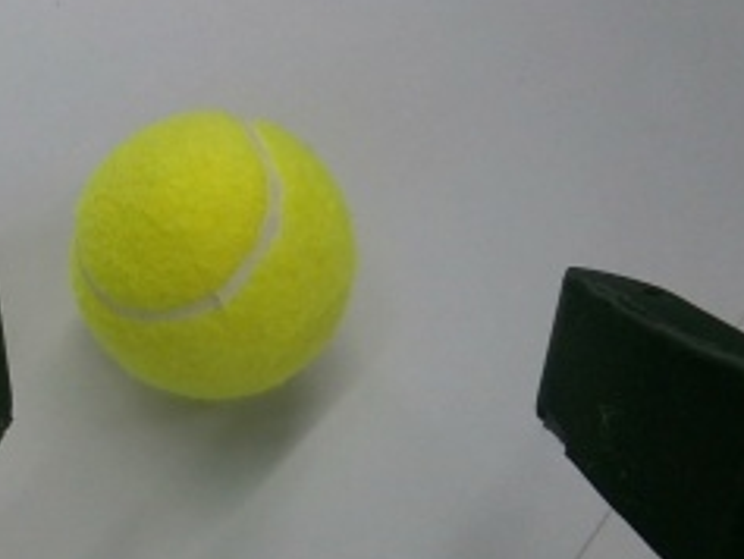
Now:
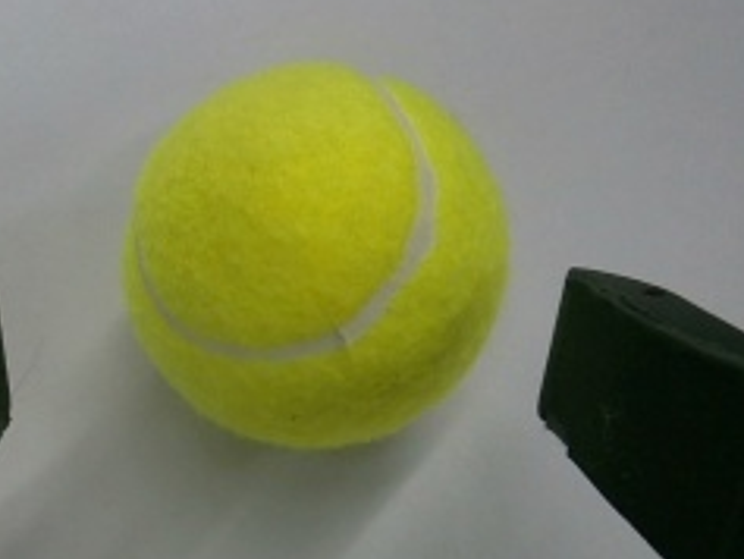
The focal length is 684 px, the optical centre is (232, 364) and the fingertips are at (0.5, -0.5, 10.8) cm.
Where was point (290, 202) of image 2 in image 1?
[175, 204]
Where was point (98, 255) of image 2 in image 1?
[59, 270]
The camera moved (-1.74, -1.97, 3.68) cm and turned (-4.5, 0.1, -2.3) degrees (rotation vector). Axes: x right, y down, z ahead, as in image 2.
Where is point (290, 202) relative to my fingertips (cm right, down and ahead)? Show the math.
Match in image 1: (175, 204)
Lens distortion: small
Without the rotation = (175, 204) rotated by (4.5, -0.1, 2.3) degrees = (180, 144)
Disparity in x = 180 - 290 = -110 px
Pixels from centre = 180 - 232 = -52 px
Depth = (focal length * move right - pixels from centre * move ahead) / disparity = (684 * (-1.74) - (-52) * 3.68) / (-110) = (-1190.16 - (-191.36)) / (-110) = -998.8 / (-110) = 9.1 cm
Right of the camera = (x - centre x) * depth / focal length = (290 - 232) * 9.1 / 684 = 0.8 cm
Down from the camera = (y - centre y) * depth / focal length = (202 - 364) * 9.1 / 684 = -2.2 cm
From the fingertips = (right, down, depth) - fingertips = (0.8, -2.2, 9.1) - (0.5, -0.5, 10.8) = (0.3, -1.7, -1.7) cm
If I closed now, would that point be between the fingertips? no
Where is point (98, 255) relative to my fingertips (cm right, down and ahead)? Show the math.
Match in image 1: (59, 270)
Lens distortion: small
Without the rotation = (59, 270) rotated by (4.5, -0.1, 2.3) degrees = (60, 207)
Disparity in y = 207 - 255 = -48 px
Pixels from centre = 207 - 364 = -157 px
Depth = (focal length * move down - pixels from centre * move ahead) / disparity = (684 * (-1.97) - (-157) * 3.68) / (-48) = (-1347.48 - (-577.76)) / (-48) = -769.72 / (-48) = 16.0 cm
Right of the camera = (x - centre x) * depth / focal length = (98 - 232) * 16.0 / 684 = -3.1 cm
Down from the camera = (y - centre y) * depth / focal length = (255 - 364) * 16.0 / 684 = -2.5 cm
From the fingertips = (right, down, depth) - fingertips = (-3.1, -2.5, 16.0) - (0.5, -0.5, 10.8) = (-3.6, -2.0, 5.2) cm
If I closed now, would that point be between the fingertips? no
